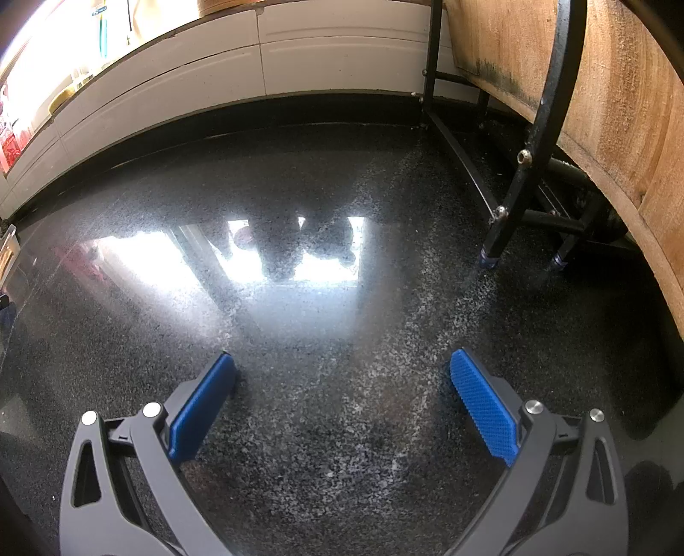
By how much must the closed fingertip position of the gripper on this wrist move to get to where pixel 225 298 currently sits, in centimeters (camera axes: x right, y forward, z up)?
(-6.8, 0.7, 2.6)

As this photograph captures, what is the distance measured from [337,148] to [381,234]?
0.13 m

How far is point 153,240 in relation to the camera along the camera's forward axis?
16.6 centimetres

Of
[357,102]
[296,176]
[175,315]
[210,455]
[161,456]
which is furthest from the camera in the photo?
[357,102]

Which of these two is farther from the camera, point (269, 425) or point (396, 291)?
point (396, 291)

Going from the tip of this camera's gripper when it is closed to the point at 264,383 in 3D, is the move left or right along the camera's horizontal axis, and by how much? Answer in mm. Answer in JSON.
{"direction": "left", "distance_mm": 37}

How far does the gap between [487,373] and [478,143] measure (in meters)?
0.28

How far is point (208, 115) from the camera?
0.26 meters

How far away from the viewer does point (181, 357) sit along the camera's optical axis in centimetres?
11.4

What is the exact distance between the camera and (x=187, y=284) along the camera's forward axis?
0.14 m

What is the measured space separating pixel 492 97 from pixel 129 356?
1.455 ft

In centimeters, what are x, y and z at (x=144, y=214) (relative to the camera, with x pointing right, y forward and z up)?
(-18.8, 18.8, 6.1)

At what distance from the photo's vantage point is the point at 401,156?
0.23 metres

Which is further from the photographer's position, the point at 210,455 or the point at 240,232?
the point at 240,232

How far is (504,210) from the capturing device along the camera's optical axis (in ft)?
0.38

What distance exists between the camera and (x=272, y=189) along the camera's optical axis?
0.638 ft

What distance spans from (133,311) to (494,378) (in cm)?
20.0

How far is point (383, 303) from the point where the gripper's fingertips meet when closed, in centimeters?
3.1

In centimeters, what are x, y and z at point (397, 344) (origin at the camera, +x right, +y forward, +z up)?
(2.5, 12.1, -3.1)

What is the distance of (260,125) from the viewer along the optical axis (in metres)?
0.27

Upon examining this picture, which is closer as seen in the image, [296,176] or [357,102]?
[296,176]

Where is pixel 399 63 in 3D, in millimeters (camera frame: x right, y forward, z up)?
(64, 221, 250)

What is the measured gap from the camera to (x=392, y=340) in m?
0.12

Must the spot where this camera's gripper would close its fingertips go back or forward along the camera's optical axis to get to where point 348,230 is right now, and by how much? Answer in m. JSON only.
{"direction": "forward", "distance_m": 0.036}

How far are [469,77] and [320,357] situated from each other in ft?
0.96

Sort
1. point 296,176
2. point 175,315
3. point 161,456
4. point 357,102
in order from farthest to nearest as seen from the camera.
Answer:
point 357,102, point 296,176, point 175,315, point 161,456
